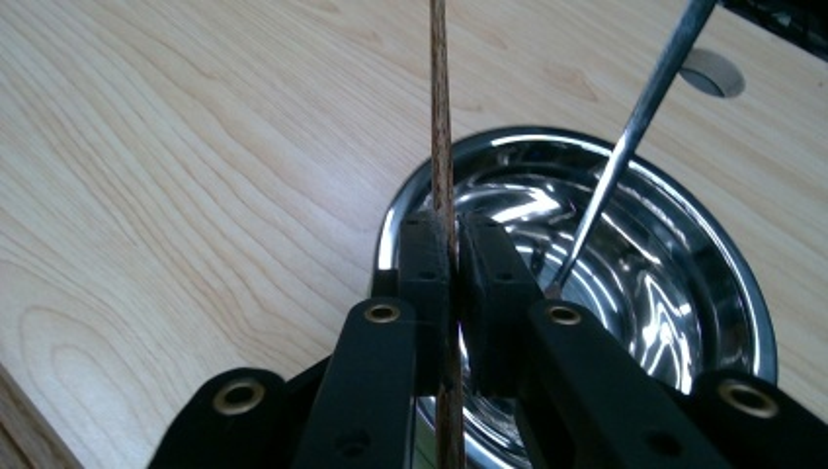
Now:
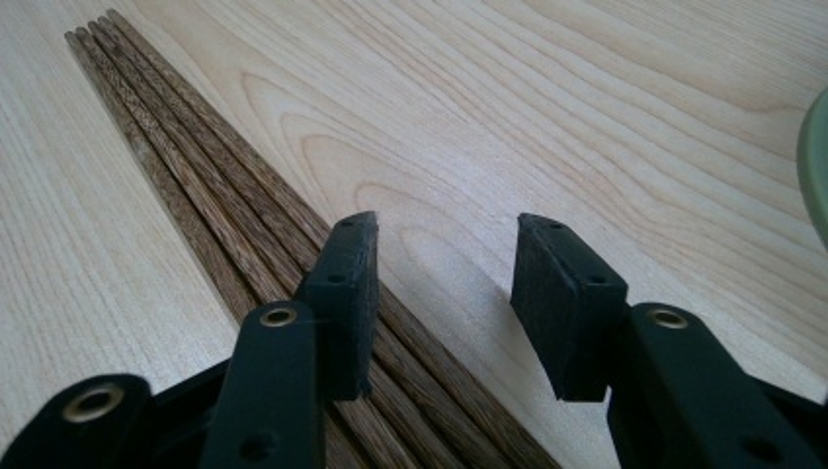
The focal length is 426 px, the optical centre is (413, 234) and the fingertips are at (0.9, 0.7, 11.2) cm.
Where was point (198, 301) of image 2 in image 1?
out of view
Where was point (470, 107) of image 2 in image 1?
[143, 230]
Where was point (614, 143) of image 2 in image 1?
[248, 262]
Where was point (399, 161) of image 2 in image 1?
[67, 283]
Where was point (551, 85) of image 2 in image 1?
[216, 207]
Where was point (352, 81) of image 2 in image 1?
[44, 203]
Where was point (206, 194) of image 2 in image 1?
out of view
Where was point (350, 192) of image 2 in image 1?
[16, 316]
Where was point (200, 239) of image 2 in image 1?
out of view
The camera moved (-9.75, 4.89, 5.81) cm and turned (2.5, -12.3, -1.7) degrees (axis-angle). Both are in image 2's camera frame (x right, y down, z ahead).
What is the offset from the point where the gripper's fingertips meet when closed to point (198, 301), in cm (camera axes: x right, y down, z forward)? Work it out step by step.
In image 1: out of view, so can't triangulate
Depth ≈ 11.8 cm
Right of the camera = (x − centre x) × depth ÷ focal length = (198 − 413) × 11.8 ÷ 426 = -6.0 cm
Down from the camera = (y − centre y) × depth ÷ focal length = (301 − 234) × 11.8 ÷ 426 = 1.9 cm
Offset = (right, down, depth) − fingertips = (-6.0, 1.9, 11.8) − (0.9, 0.7, 11.2) = (-6.9, 1.2, 0.6) cm
Would the fingertips close on that exact spot? no
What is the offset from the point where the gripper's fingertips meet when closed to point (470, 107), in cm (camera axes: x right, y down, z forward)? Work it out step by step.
In image 1: (143, 230)
Lens distortion: small
Corrected for the turn = (143, 230) rotated by (-2.5, 12.3, 1.7) degrees = (257, 242)
Parallax in x = 257 − 470 = -213 px
Pixels from centre = 257 − 413 = -156 px
Depth = (focal length × move right − pixels from centre × move ahead) ÷ parallax = (426 × (-9.75) − (-156) × 5.81) ÷ (-213) = (-4153.5 − (-906.36)) ÷ (-213) = -3247.14 ÷ (-213) = 15.2 cm
Right of the camera = (x − centre x) × depth ÷ focal length = (470 − 413) × 15.2 ÷ 426 = 2.0 cm
Down from the camera = (y − centre y) × depth ÷ focal length = (107 − 234) × 15.2 ÷ 426 = -4.5 cm
Offset = (right, down, depth) − fingertips = (2.0, -4.5, 15.2) − (0.9, 0.7, 11.2) = (1.1, -5.2, 4.0) cm
Would the fingertips close on that exact spot? no
